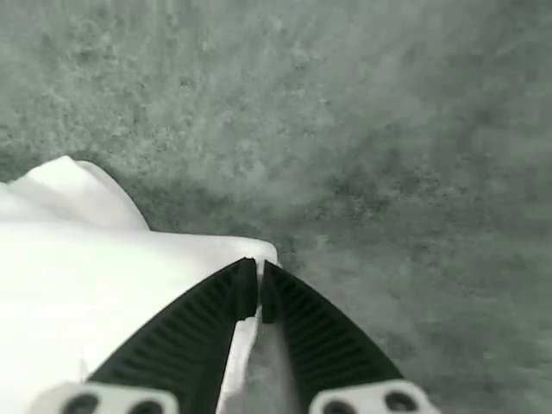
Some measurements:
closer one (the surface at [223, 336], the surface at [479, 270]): the surface at [223, 336]
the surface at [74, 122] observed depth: 0.154 m
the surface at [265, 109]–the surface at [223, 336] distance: 0.088 m
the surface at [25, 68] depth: 0.150 m
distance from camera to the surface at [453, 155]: 0.157 m
